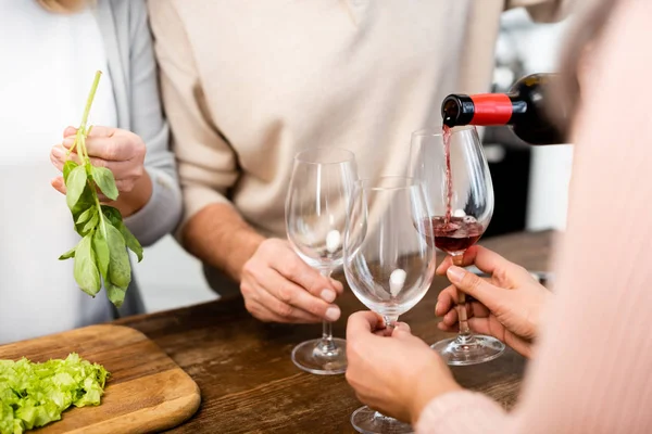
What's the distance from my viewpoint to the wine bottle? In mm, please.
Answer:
1104mm
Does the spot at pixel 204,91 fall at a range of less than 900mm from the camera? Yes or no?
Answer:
No
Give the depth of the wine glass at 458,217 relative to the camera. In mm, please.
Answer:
1075mm
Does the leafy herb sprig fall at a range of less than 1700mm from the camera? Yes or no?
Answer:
Yes
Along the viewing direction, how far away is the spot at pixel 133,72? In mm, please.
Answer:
1301mm
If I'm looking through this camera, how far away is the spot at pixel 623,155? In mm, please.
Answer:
724mm
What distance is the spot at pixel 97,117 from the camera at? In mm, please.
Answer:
1243mm
